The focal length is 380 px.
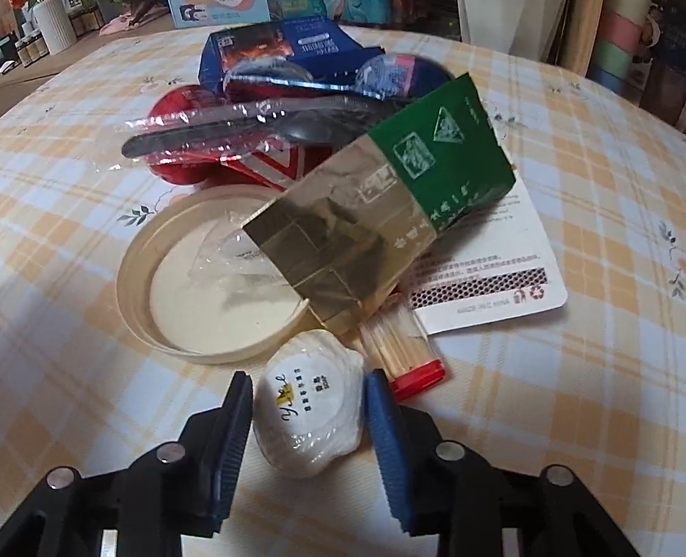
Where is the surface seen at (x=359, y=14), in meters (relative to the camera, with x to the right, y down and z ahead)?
(0.029, -0.347, 0.404)

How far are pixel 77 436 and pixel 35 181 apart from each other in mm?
237

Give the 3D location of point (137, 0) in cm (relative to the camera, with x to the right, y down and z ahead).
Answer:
(-52.5, -75.6, 68.4)

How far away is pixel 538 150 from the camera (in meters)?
0.229

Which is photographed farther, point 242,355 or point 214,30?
point 214,30

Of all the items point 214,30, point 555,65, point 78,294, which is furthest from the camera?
point 214,30

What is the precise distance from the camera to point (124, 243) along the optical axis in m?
0.178

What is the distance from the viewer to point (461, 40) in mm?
446

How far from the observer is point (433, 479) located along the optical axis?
7.3cm

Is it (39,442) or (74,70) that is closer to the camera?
(39,442)

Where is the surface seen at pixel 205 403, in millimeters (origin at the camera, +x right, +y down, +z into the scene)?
(-51, 47, 128)

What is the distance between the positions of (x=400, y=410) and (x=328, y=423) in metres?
0.026

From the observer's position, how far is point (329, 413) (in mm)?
111

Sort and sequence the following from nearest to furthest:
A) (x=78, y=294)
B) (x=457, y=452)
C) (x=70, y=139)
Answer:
(x=457, y=452), (x=78, y=294), (x=70, y=139)

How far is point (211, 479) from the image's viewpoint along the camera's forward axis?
0.069 metres

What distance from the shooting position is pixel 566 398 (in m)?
0.127

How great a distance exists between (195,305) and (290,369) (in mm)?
60

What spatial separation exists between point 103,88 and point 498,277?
0.455 m

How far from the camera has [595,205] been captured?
19.7 cm

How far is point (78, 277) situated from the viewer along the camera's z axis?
164 mm

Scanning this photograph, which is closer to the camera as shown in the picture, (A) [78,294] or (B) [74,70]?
(A) [78,294]

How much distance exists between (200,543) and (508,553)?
10.6cm
